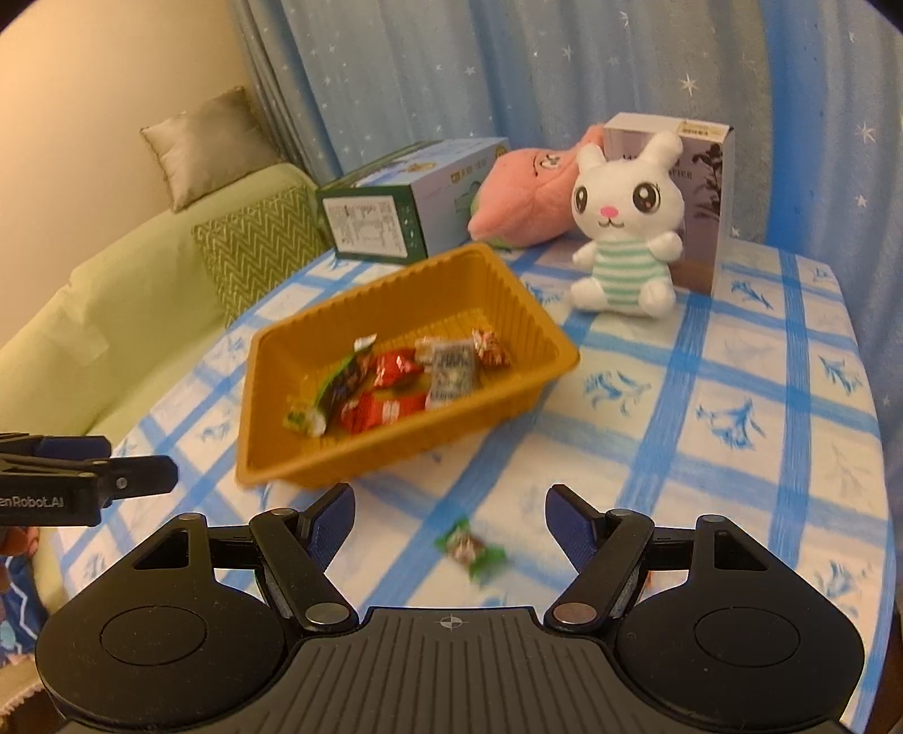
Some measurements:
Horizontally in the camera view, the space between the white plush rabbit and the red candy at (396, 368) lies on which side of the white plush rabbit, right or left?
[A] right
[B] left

B

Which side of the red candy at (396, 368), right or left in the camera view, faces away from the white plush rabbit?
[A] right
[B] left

B

